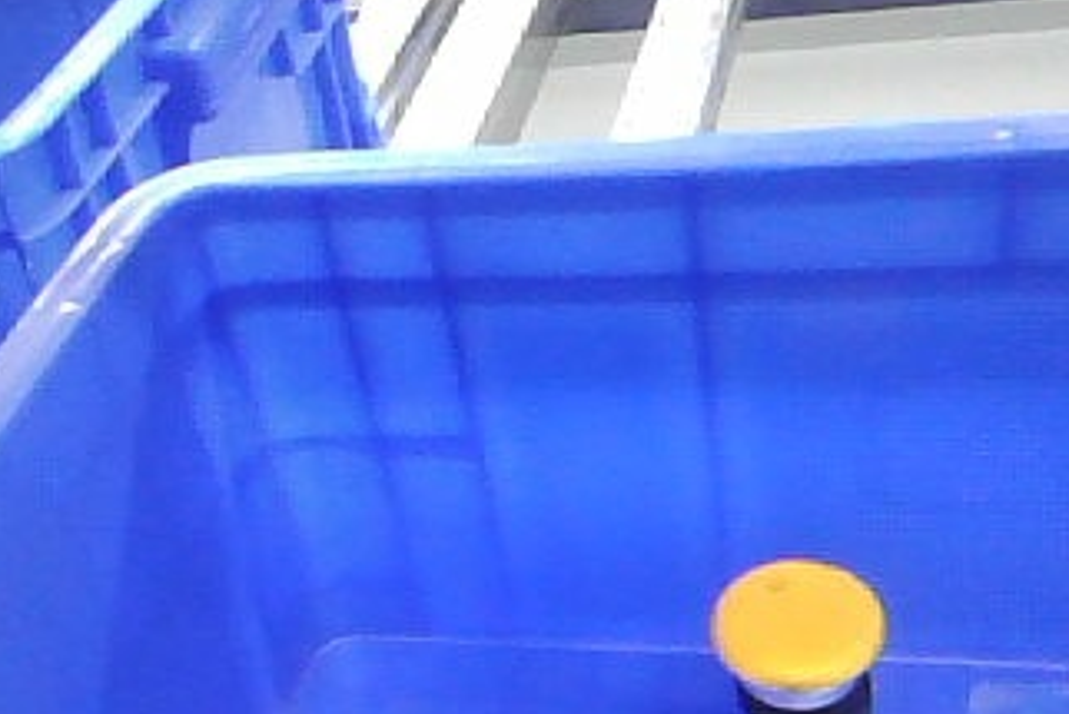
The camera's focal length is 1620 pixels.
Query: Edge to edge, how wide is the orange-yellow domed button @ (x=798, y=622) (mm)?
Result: 36 mm
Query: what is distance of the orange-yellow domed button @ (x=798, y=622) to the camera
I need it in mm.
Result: 359 mm
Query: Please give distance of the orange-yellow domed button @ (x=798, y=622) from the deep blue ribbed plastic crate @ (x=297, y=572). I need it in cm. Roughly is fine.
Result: 16 cm
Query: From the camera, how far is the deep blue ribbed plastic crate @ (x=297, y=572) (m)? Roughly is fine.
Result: 0.46 m
